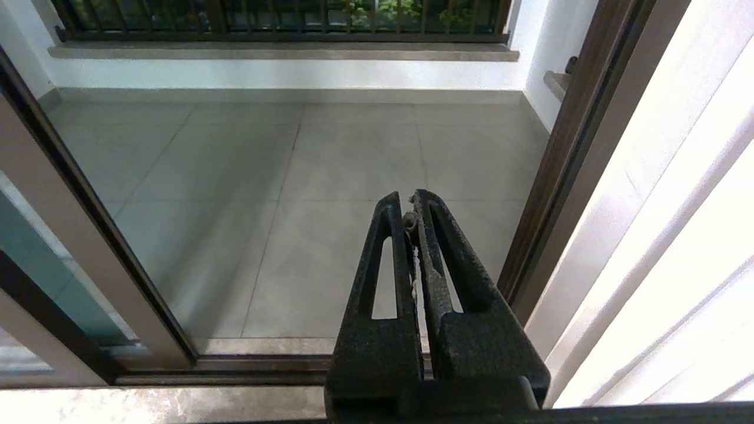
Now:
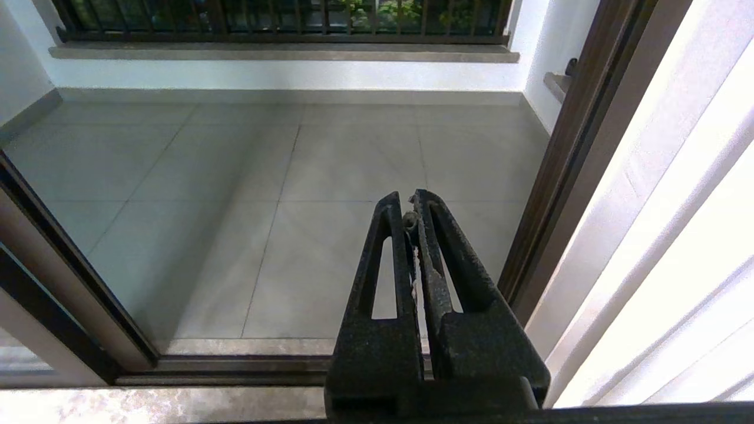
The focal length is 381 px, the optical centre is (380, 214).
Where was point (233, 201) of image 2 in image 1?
[233, 200]
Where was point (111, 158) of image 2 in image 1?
[110, 157]
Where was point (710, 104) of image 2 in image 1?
[710, 102]
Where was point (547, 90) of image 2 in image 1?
[547, 88]
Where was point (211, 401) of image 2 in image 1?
[211, 401]
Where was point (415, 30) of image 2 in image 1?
[415, 29]
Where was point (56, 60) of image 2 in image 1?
[55, 60]
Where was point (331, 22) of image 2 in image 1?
[330, 21]
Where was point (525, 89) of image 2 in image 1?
[525, 88]
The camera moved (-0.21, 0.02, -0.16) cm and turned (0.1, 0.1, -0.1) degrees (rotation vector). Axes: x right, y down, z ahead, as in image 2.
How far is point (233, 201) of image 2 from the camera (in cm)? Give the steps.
Match in image 1: (233, 200)
Lens distortion: small
Corrected for the turn = (233, 200) rotated by (-0.1, -0.1, 0.1) degrees = (232, 200)
Disparity in x = 232 - 233 = -1 px, too small to triangulate
Depth by eye: about 139.0 cm
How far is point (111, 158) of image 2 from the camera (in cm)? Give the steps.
Match in image 1: (110, 157)
Lens distortion: small
Corrected for the turn = (110, 157) rotated by (-0.1, -0.1, 0.1) degrees = (109, 157)
Disparity in x = 109 - 111 = -2 px, too small to triangulate
Depth by eye: about 157.2 cm
